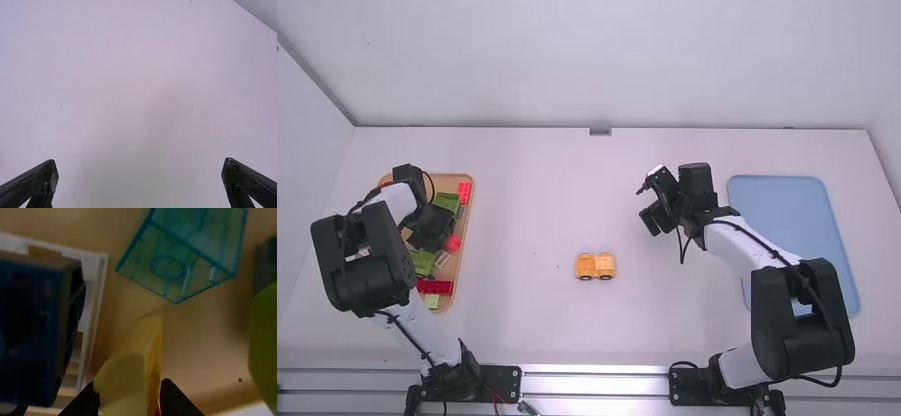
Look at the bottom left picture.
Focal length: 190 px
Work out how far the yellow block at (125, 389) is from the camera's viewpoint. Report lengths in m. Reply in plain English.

Its depth is about 0.068 meters.

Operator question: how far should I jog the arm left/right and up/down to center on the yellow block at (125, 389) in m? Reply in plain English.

Translate 0.002 meters left and 0.020 meters up.

